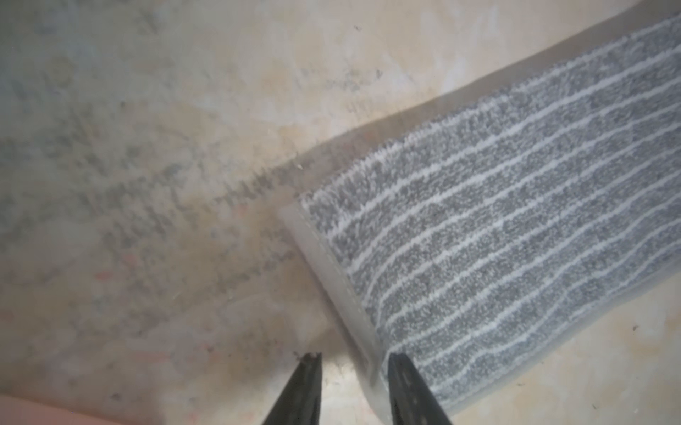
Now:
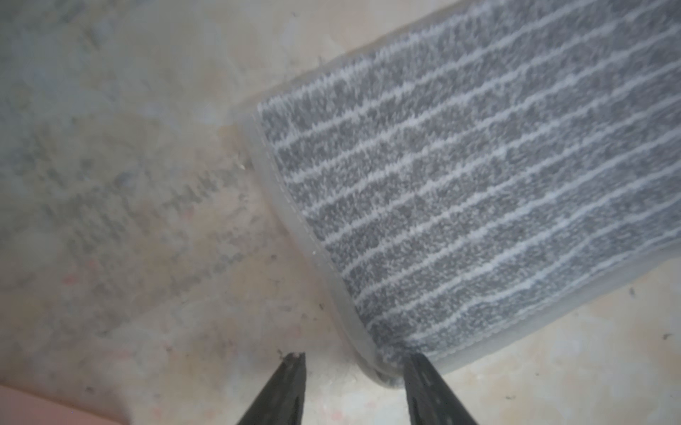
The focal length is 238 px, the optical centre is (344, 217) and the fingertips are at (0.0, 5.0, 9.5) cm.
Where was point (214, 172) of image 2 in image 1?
[271, 170]
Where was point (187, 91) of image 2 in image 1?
[248, 87]
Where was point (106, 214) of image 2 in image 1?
[152, 206]
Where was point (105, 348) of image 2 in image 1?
[138, 350]
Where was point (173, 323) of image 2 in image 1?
[216, 322]
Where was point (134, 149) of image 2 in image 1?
[188, 140]
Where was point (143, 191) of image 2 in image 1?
[194, 184]
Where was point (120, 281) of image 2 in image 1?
[161, 277]
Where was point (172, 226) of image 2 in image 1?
[223, 222]
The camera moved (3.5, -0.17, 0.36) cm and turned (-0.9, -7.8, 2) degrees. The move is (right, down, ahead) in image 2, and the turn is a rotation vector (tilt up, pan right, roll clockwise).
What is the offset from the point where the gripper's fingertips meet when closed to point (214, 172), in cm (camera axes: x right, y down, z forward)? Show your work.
Same point in image 1: (271, 170)
Lens distortion: small
Corrected for the turn = (271, 170) rotated by (0.9, 7.8, -2) degrees = (303, 170)
Parallax in x = 303 - 214 = 89 px
Pixels from centre = 303 - 344 = -41 px
Depth = (focal length · move right - pixels from centre · move ahead) / parallax = (238 · 3.5 - (-41) · 0.36) / 89 = (833 - (-14.76)) / 89 = 847.76 / 89 = 9.5 cm
Right of the camera = (x - centre x) · depth / focal length = (214 - 344) · 9.5 / 238 = -5.2 cm
Down from the camera = (y - centre y) · depth / focal length = (172 - 217) · 9.5 / 238 = -1.8 cm
From the fingertips = (right, down, depth) - fingertips = (-5.2, -1.8, 9.5) - (0.0, 5.0, 9.5) = (-5.2, -6.8, 0.0) cm
Between the fingers? no
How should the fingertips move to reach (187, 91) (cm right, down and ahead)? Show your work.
Same point in image 1: (248, 87)
Lens distortion: small
Corrected for the turn = (248, 87) rotated by (0.9, 7.8, -2) degrees = (279, 91)
Parallax in x = 279 - 187 = 92 px
Pixels from centre = 279 - 344 = -65 px
Depth = (focal length · move right - pixels from centre · move ahead) / parallax = (238 · 3.5 - (-65) · 0.36) / 92 = (833 - (-23.4)) / 92 = 856.4 / 92 = 9.3 cm
Right of the camera ≈ -6.1 cm
Down from the camera ≈ -4.6 cm
From the fingertips = (right, down, depth) - fingertips = (-6.1, -4.6, 9.3) - (0.0, 5.0, 9.5) = (-6.1, -9.6, -0.2) cm
Between the fingers? no
